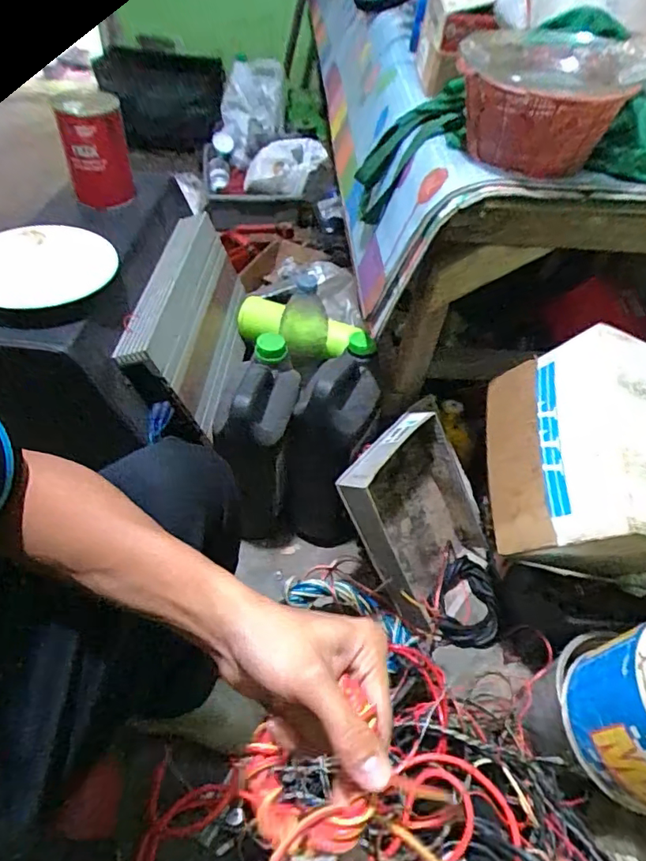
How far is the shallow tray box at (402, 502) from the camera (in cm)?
87.4
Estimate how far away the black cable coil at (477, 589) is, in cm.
88.9
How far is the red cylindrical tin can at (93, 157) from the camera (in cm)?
89.9
